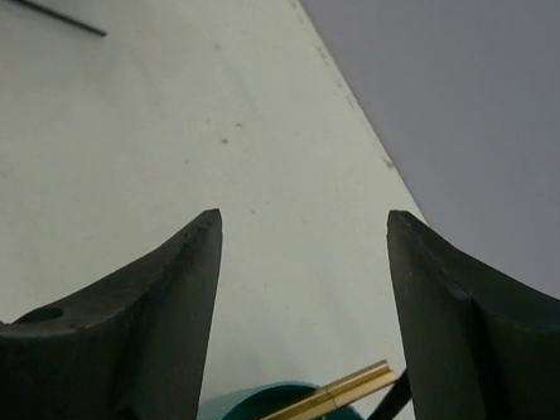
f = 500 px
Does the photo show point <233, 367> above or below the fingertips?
Below.

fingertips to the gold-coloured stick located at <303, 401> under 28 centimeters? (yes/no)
Yes.

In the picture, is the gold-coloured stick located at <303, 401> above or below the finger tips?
Below.

